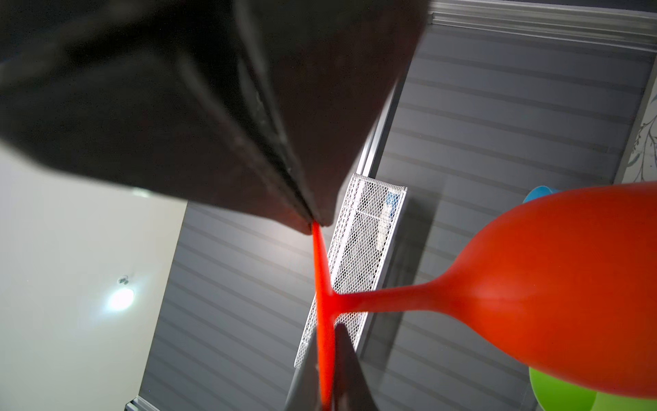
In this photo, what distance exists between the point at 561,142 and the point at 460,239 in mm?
266

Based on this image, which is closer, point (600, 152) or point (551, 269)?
point (551, 269)

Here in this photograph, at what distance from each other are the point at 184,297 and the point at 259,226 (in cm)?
32.1

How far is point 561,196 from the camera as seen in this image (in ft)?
0.312

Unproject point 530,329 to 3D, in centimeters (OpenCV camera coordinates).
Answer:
(7.1, 4.1, 8.1)

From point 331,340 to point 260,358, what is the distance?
676 mm

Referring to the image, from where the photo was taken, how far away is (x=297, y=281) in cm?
59.9

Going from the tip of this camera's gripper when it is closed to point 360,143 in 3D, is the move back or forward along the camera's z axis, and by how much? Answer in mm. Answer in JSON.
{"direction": "back", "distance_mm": 50}

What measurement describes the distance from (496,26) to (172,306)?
1076 mm

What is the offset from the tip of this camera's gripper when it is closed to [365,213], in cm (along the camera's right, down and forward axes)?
(7.8, -3.6, 39.6)

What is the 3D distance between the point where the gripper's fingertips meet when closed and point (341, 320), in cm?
42.5

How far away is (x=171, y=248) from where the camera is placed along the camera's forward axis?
70.9 centimetres

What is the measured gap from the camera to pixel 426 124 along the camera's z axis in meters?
0.533

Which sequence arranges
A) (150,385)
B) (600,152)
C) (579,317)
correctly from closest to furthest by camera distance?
(579,317) → (600,152) → (150,385)

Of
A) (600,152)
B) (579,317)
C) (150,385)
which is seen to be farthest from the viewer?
(150,385)

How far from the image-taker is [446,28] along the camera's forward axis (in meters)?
0.528

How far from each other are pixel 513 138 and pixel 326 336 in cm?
60.0

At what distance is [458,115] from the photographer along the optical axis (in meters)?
0.516

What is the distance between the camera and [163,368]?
0.704 metres

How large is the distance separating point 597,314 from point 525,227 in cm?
3.1

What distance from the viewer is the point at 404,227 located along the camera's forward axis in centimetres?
53.8

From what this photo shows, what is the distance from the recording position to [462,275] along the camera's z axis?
95 millimetres

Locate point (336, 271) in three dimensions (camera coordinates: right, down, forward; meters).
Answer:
(0.016, 0.139, 0.528)

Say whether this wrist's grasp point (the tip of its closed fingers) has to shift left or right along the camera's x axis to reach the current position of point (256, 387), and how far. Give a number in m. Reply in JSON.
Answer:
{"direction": "left", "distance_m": 0.195}

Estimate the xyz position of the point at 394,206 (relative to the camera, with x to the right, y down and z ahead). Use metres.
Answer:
(0.122, 0.001, 0.430)

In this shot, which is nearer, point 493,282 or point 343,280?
point 493,282

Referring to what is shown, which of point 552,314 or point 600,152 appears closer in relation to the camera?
point 552,314
